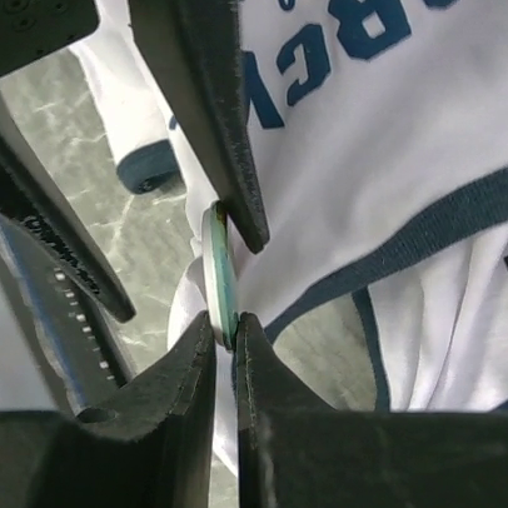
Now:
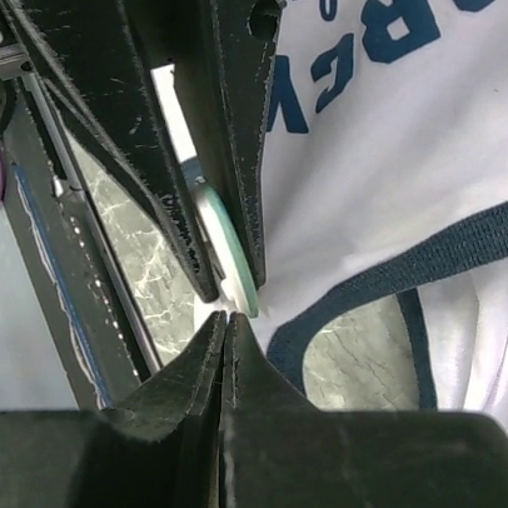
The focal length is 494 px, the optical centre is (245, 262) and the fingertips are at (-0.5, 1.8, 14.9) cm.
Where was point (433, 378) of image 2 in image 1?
[384, 367]
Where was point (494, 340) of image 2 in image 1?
[440, 329]
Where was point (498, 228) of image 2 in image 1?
[455, 213]
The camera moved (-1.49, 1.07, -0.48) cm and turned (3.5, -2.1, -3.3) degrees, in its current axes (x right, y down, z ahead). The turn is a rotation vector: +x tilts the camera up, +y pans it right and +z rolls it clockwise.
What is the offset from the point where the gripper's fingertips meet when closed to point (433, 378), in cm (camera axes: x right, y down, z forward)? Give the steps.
Same point in image 1: (384, 367)
Lens distortion: small
With the camera's turn undone = (384, 367) rotated by (-3.5, 2.1, 3.3) degrees = (399, 409)
Shift in x = 399 - 433 = -34 px
Pixels from centre = 399 - 245 = 154 px
Depth = (focal length * move right - pixels from centre * move ahead) / shift = (494 * (-1.49) - 154 * (-0.48)) / (-34) = (-736.06 - (-73.92)) / (-34) = -662.14 / (-34) = 19.5 cm
Right of the camera = (x - centre x) * depth / focal length = (433 - 245) * 19.5 / 494 = 7.4 cm
Down from the camera = (y - centre y) * depth / focal length = (378 - 262) * 19.5 / 494 = 4.6 cm
Offset = (right, down, depth) - fingertips = (7.4, 4.6, 19.5) - (-0.5, 1.8, 14.9) = (7.9, 2.8, 4.6) cm
Is that point where the fingertips would close? no
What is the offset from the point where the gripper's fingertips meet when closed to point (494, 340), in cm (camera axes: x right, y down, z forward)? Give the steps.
Same point in image 1: (440, 329)
Lens distortion: small
With the camera's turn undone = (440, 329) rotated by (-3.5, 2.1, 3.3) degrees = (458, 373)
Shift in x = 458 - 494 = -36 px
Pixels from centre = 458 - 245 = 213 px
Depth = (focal length * move right - pixels from centre * move ahead) / shift = (494 * (-1.49) - 213 * (-0.48)) / (-36) = (-736.06 - (-102.24)) / (-36) = -633.82 / (-36) = 17.6 cm
Right of the camera = (x - centre x) * depth / focal length = (494 - 245) * 17.6 / 494 = 8.9 cm
Down from the camera = (y - centre y) * depth / focal length = (340 - 262) * 17.6 / 494 = 2.8 cm
Offset = (right, down, depth) - fingertips = (8.9, 2.8, 17.6) - (-0.5, 1.8, 14.9) = (9.4, 1.0, 2.7) cm
Is that point where the fingertips would close? no
